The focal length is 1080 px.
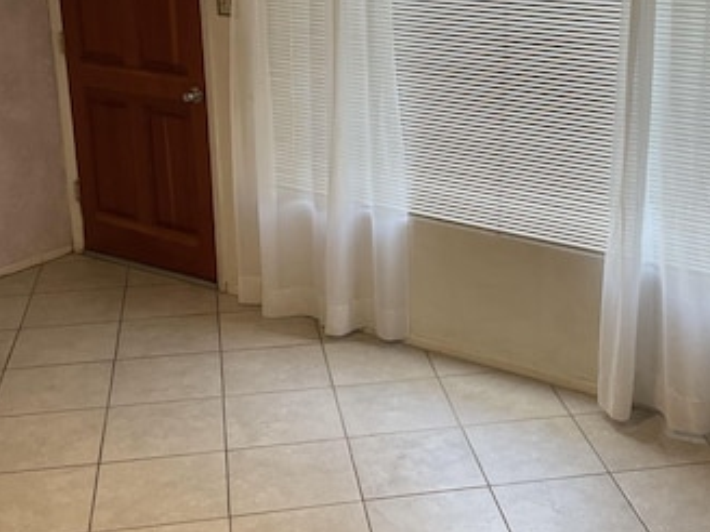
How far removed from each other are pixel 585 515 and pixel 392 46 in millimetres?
1782

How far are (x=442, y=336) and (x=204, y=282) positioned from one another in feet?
4.26

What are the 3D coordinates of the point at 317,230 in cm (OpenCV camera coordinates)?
(-15, -15, 436)

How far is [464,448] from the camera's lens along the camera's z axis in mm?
3549

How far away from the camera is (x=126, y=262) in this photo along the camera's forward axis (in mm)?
5283

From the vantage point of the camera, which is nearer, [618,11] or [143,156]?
[618,11]

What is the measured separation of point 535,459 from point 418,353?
2.87ft

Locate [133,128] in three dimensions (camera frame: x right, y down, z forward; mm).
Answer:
(-1005, -632, 5006)

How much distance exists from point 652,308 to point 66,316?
2476 millimetres

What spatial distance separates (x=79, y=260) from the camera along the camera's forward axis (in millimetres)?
5369

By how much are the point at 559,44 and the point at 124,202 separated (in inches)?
97.5

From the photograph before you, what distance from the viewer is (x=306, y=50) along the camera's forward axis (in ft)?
13.5

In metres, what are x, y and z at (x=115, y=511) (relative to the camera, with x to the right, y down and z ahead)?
(-0.69, 0.71, 3.28)

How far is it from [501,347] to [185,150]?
1727 mm

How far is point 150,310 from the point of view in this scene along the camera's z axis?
15.5ft

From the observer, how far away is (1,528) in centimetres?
322

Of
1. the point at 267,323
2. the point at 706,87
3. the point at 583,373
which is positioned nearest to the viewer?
the point at 706,87

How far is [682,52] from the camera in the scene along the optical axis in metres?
3.19

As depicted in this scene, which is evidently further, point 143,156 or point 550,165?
point 143,156

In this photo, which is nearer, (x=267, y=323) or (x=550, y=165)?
(x=550, y=165)

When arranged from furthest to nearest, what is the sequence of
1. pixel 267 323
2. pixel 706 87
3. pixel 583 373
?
1. pixel 267 323
2. pixel 583 373
3. pixel 706 87

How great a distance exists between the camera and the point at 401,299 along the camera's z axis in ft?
13.9

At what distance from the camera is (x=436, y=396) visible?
389 centimetres
